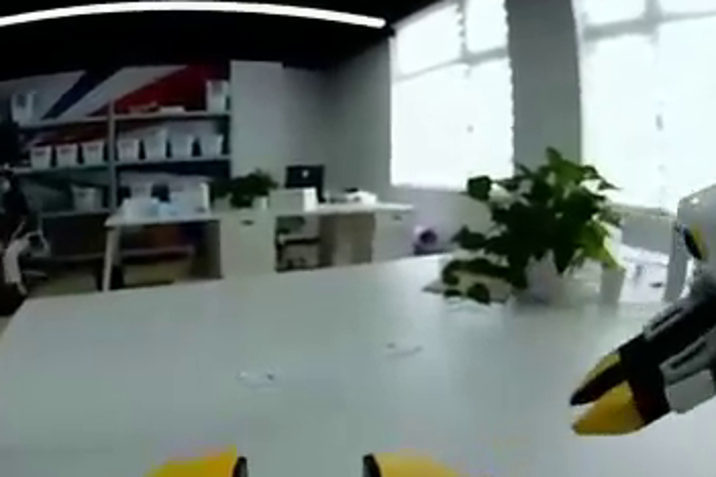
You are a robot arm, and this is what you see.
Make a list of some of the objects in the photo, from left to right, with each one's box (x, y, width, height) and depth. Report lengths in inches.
1. white storage bin: [55, 143, 25, 24]; 198.9 in
2. white storage bin: [71, 186, 33, 26]; 205.5 in
3. white desk: [102, 202, 312, 90]; 132.8 in
4. white storage bin: [116, 137, 25, 26]; 206.9 in
5. white storage bin: [143, 128, 26, 33]; 210.8 in
6. white storage bin: [169, 132, 29, 27]; 215.3 in
7. white storage bin: [206, 80, 25, 34]; 216.7 in
8. green potted plant: [212, 169, 65, 39]; 140.9 in
9. white cabinet: [218, 210, 59, 67]; 124.6 in
10. computer monitor: [284, 165, 40, 31]; 157.2 in
11. white cabinet: [371, 210, 43, 53]; 128.4 in
12. green potted plant: [443, 149, 177, 155]; 34.2 in

